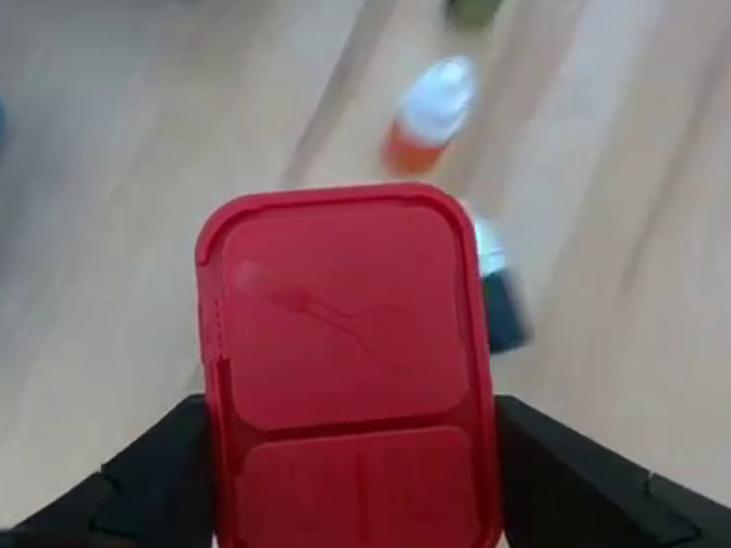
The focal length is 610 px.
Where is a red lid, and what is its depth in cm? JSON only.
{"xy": [341, 345], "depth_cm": 9.5}
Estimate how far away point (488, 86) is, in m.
0.206
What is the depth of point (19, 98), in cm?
19.8
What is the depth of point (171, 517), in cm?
7.0
